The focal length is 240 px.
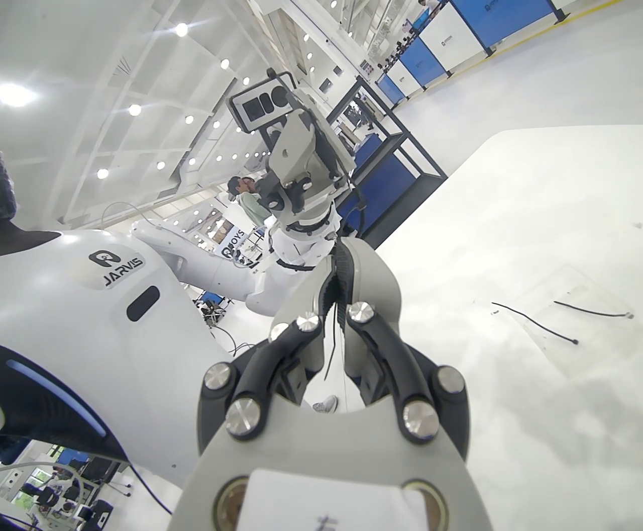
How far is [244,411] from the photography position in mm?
60

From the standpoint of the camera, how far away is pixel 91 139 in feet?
11.156

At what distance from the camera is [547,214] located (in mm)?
384

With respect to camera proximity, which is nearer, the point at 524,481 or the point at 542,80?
the point at 524,481

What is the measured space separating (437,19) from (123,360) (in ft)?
17.425

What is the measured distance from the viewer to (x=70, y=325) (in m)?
0.249

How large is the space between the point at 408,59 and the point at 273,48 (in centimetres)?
323.7

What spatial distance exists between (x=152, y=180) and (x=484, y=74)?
6.461m

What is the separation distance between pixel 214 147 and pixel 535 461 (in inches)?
272.96

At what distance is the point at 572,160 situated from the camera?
1.314 ft

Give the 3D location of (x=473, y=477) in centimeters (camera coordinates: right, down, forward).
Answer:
(17.0, 24.4, 24.7)

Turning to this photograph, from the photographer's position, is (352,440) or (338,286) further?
(338,286)

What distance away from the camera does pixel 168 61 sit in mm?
3610

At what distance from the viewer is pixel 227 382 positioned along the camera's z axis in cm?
7.1

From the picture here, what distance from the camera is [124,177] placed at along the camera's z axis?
14.991ft

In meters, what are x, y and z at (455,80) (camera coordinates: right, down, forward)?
(2.167, -2.842, 3.682)

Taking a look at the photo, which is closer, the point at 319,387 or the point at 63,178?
the point at 319,387

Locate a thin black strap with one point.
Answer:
(333, 343)
